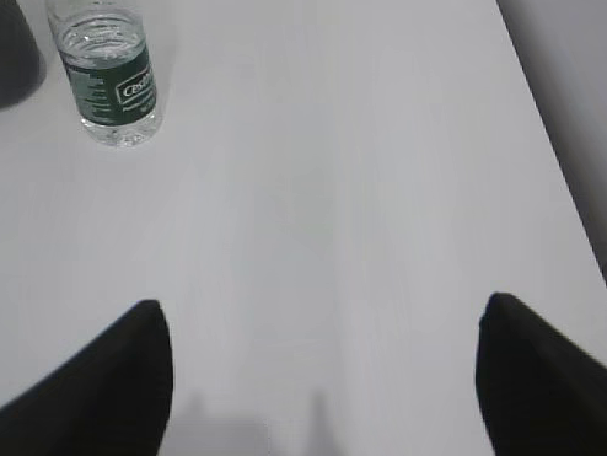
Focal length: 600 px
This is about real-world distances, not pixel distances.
Based on this photo, what's the distance between the spot at pixel 323,345 and the spot at pixel 350,392?
Answer: 1.4in
What's the camera depth reading for the spot at pixel 238,25?
Answer: 23.6in
Compared to the spot at pixel 231,256, how much farther from the lens is the spot at pixel 436,12?
Answer: 8.4in
Quick check: how far is the spot at pixel 238,25 from the spot at pixel 436,12?
Answer: 8.3in
Camera distance of the spot at pixel 323,345?
Answer: 14.9in
Which one is less deep in the scene, the spot at pixel 322,121 or the spot at pixel 350,392?
Answer: the spot at pixel 350,392
Using depth, how far is the spot at pixel 231,256 from the spot at pixel 322,121?
Answer: 6.3in
